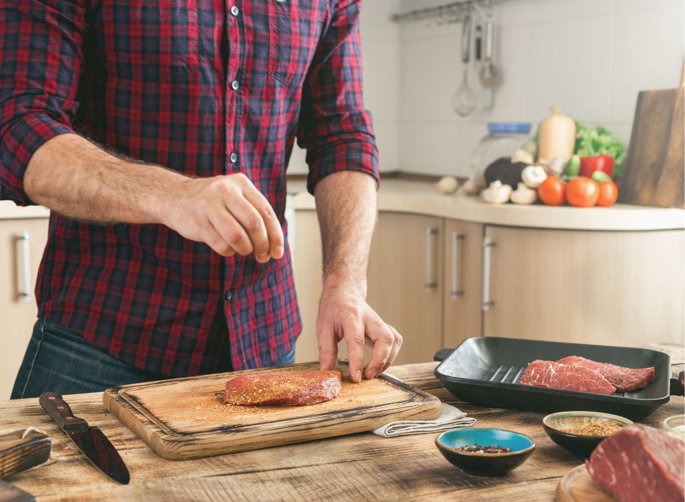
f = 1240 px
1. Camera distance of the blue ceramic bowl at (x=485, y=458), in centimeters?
128.4
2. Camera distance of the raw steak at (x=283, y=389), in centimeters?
151.1
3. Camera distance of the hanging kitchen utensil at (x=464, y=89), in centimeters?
360.4
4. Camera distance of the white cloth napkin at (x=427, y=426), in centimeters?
145.7
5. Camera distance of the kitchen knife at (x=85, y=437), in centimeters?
138.6
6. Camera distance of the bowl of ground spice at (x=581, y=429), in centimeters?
138.1
